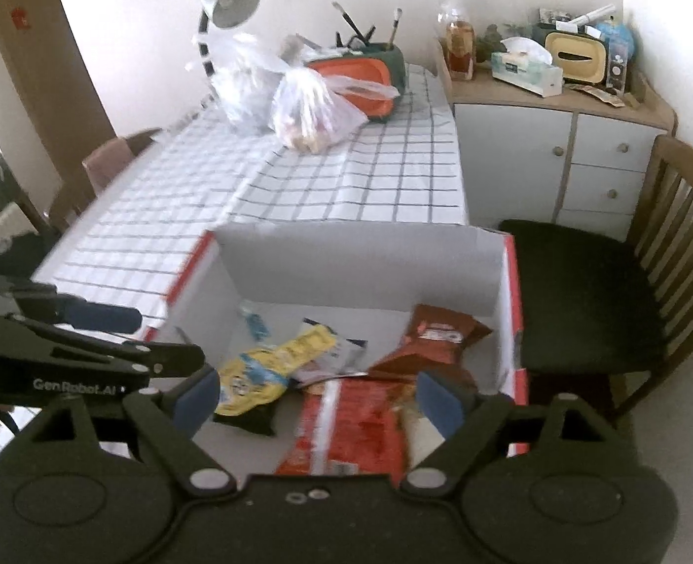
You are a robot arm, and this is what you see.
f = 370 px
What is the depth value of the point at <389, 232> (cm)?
29.8 centimeters, roughly.
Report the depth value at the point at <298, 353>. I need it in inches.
Around 11.9 inches.
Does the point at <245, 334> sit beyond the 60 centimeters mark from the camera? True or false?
false
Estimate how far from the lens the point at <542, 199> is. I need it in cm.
About 81.5 centimeters from the camera.
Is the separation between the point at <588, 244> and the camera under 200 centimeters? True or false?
true
